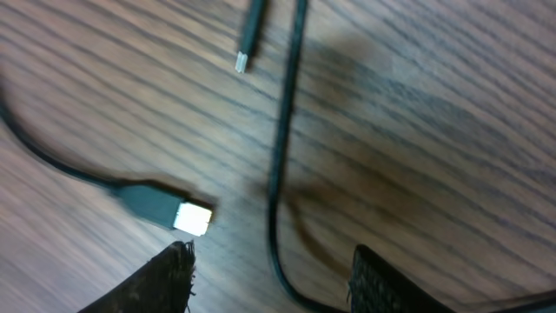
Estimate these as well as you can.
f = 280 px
<question>I'd like the distance from the camera to point 302,25.
[1] 24.0 cm
[2] 16.1 cm
[3] 7.3 cm
[4] 10.8 cm</question>
<answer>[4] 10.8 cm</answer>
<question>Point 509,45 and point 377,257: distance?
[1] 8.9 cm
[2] 5.7 cm</question>
<answer>[1] 8.9 cm</answer>
<question>Compute the depth of point 347,242 in camera coordinates.
[1] 17.7 cm
[2] 12.2 cm</question>
<answer>[2] 12.2 cm</answer>
<question>i need the depth for point 344,296
[1] 12.8 cm
[2] 7.0 cm</question>
<answer>[1] 12.8 cm</answer>
